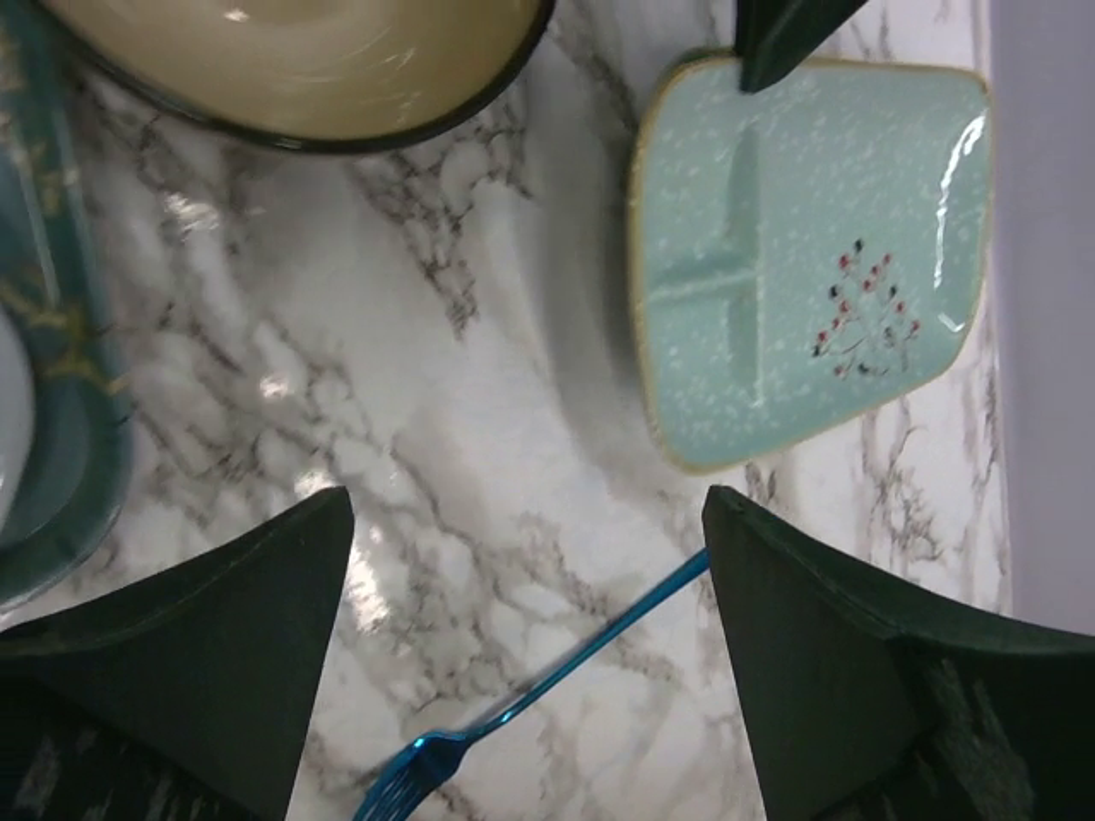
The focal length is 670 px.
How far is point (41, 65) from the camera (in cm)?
16.2
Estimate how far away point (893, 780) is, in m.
0.069
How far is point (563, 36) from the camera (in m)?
0.239
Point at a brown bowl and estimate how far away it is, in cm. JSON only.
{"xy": [305, 76], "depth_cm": 17.4}
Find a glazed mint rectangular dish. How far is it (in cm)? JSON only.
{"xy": [808, 221], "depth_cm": 25.9}
